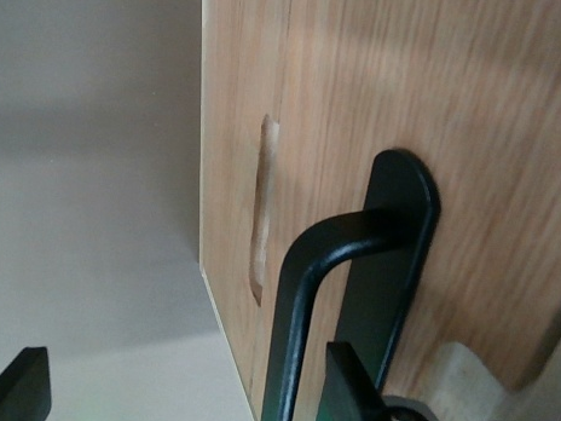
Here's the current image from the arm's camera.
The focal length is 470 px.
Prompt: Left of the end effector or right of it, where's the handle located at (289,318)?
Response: right

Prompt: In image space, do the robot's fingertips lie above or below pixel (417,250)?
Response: below

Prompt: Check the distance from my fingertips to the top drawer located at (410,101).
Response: 10.4 centimetres

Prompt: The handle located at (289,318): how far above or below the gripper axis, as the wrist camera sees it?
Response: up by 1.4 centimetres

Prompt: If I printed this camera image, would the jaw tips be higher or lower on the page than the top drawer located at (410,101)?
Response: lower

